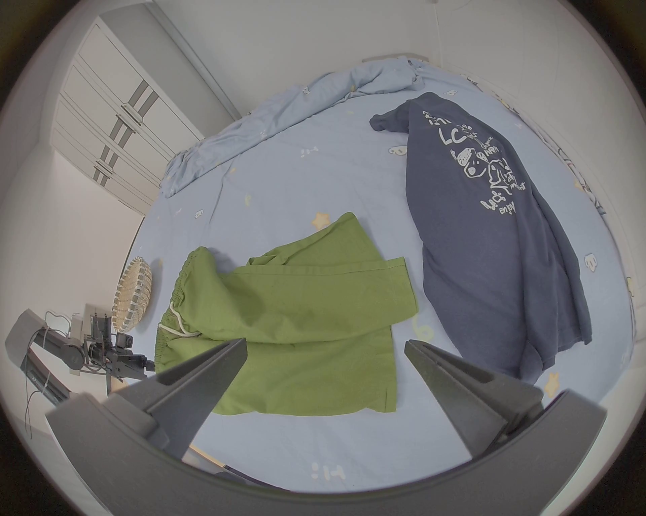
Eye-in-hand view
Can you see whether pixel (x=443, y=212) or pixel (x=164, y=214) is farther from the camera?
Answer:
pixel (x=164, y=214)
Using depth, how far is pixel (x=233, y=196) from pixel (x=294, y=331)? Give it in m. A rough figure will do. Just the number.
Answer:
0.42
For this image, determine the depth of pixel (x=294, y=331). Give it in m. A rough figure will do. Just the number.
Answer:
0.20
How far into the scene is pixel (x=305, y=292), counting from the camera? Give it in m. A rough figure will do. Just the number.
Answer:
0.25
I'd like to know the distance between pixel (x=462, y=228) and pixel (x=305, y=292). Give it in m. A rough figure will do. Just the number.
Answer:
0.24
